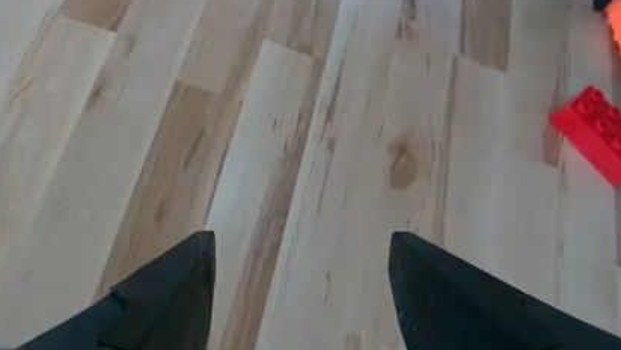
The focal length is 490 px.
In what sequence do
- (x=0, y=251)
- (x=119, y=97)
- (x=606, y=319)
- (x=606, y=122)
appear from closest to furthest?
(x=0, y=251)
(x=119, y=97)
(x=606, y=319)
(x=606, y=122)

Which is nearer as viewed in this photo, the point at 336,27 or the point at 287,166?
the point at 287,166

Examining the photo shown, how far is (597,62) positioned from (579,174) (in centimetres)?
10.6

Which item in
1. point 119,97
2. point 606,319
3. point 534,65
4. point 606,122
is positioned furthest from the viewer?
point 534,65

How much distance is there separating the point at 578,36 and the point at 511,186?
0.157m

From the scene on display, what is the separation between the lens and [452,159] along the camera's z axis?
0.335 m

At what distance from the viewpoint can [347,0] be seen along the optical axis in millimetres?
356

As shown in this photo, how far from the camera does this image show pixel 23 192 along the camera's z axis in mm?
250

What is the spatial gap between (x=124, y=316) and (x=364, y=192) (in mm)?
250

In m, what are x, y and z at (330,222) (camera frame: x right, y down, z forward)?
(0.011, 0.028, 0.296)

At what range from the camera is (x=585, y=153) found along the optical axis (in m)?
0.365

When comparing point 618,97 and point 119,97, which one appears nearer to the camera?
point 119,97

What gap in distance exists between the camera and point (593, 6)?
426mm

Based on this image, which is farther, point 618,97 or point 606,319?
point 618,97

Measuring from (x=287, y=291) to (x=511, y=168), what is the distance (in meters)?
0.181

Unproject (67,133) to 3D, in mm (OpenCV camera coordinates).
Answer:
(-140, -24, 267)

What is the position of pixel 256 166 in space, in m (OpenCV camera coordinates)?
(-0.033, -0.005, 0.294)

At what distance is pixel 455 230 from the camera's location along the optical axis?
1.043 feet

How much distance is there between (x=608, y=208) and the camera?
0.358 meters

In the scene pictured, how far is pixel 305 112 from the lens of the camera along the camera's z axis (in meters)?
0.315

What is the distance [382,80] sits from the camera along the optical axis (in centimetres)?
34.1

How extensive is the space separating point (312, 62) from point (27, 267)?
21.2 centimetres

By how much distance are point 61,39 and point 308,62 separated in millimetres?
157
